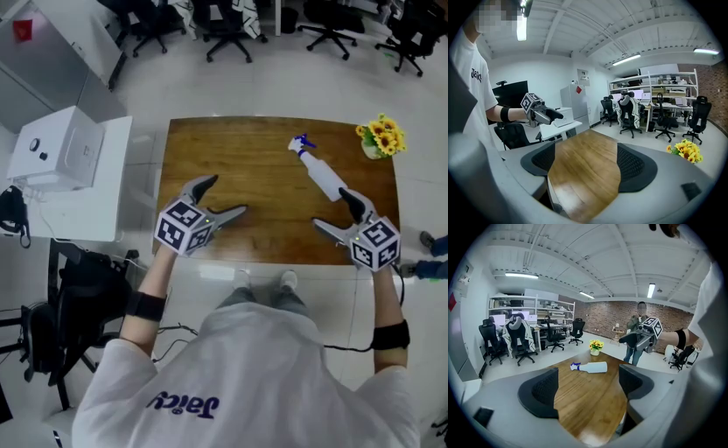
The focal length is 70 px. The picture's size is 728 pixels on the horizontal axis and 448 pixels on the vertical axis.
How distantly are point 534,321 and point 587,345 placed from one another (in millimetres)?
2203

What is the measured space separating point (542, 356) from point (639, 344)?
85.80 inches

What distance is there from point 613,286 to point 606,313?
1615mm

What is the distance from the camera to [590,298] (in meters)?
4.380

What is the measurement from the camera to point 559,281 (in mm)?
2459

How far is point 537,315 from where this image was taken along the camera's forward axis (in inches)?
84.24

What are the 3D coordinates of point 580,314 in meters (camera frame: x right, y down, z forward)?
(-0.633, -1.657, 5.207)

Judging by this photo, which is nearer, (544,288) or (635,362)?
(635,362)

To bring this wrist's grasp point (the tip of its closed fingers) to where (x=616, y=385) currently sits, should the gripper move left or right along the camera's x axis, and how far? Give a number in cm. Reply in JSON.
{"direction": "right", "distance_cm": 18.0}

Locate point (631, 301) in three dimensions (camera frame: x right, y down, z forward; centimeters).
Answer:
(235.6, -182.6, 299.4)

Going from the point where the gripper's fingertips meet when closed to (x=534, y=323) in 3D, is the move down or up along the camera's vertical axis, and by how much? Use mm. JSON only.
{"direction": "up", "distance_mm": 435}

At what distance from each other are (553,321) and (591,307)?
281.7cm

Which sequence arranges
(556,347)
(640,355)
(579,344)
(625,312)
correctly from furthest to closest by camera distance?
(625,312) > (579,344) > (556,347) > (640,355)

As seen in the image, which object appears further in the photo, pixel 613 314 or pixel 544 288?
pixel 613 314

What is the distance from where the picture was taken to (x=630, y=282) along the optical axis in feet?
6.422

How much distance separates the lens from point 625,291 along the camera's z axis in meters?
2.815

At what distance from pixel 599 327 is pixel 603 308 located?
1266 millimetres

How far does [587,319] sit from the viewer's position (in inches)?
193.92

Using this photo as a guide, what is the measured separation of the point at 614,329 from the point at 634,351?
2.159 meters

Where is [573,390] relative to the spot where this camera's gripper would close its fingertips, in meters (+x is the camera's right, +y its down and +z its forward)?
(-0.097, 0.271, 0.205)

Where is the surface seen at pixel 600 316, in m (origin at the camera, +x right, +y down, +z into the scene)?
(0.811, -1.231, 4.227)

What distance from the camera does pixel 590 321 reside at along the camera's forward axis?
4737 mm

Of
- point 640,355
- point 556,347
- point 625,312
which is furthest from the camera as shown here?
point 625,312

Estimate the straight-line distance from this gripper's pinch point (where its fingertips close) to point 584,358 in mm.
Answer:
575

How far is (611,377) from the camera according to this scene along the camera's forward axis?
0.435 meters

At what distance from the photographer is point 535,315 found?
5.930 feet

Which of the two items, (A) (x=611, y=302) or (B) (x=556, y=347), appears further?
(A) (x=611, y=302)
